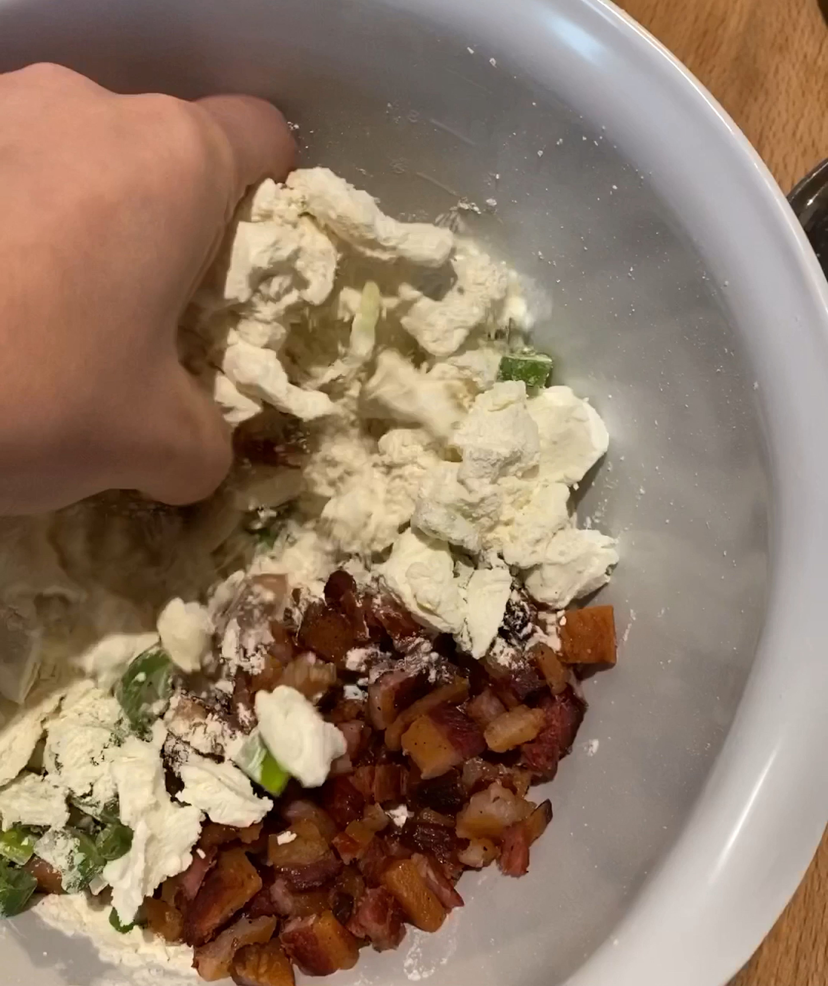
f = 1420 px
Operator: Please tell me the depth of the crumbled goat cheese at (149, 825) as seen from the camera. I need it in inches.
Robot: 12.2
Operator: Distance from the crumbled goat cheese at (149, 825) to the chopped bacon piece at (221, 895) (inches)?
Robot: 0.9
Operator: I want to know how far the chopped bacon piece at (221, 895) is from the camera. I need it in inches.
Robot: 12.4
Operator: The spot at (474, 625) is how far from the spot at (302, 685) (inches)?
Robot: 1.7
Operator: Please give distance of the spot at (734, 426) from the spot at (410, 683). I need it in inches.
Robot: 3.7
Operator: The spot at (734, 426) — depth (inches)?
Robot: 11.3
Operator: How far is the spot at (302, 685) from where the picture was taken (inches)?
Robot: 12.8
Operator: Tell me the distance from the viewpoint to the spot at (474, 625). I need it in inches.
Robot: 12.5
